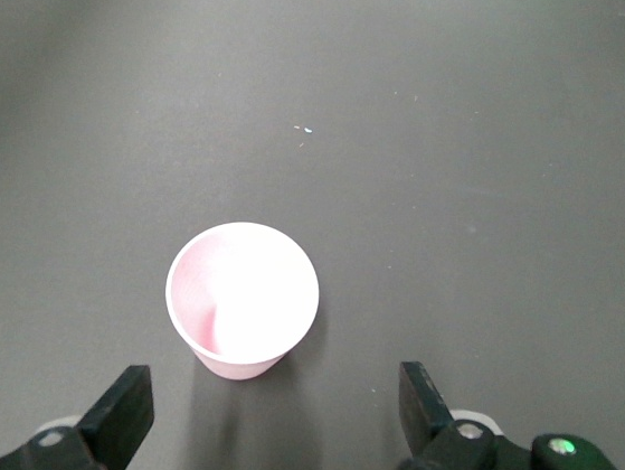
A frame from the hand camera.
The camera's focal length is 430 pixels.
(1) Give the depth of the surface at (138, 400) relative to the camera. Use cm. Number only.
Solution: 14.0
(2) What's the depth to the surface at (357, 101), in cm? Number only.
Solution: 41.9
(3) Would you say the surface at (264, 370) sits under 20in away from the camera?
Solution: yes
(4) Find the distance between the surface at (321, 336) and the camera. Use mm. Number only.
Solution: 293
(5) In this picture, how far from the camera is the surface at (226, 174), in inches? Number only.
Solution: 13.7
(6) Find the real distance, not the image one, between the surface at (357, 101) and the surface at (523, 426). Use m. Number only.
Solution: 0.303
